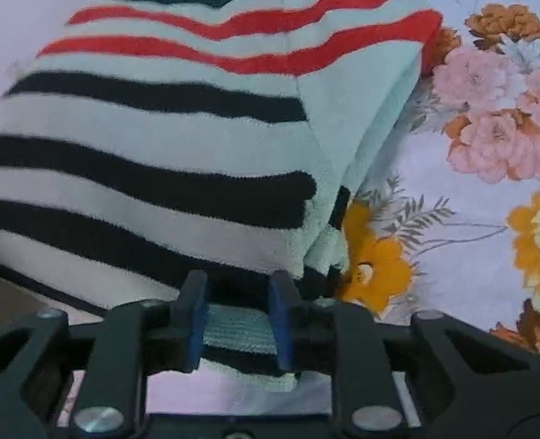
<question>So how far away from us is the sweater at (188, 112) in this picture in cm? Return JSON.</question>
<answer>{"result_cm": 21.1}</answer>
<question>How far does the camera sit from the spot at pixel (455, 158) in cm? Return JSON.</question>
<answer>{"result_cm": 22.1}</answer>
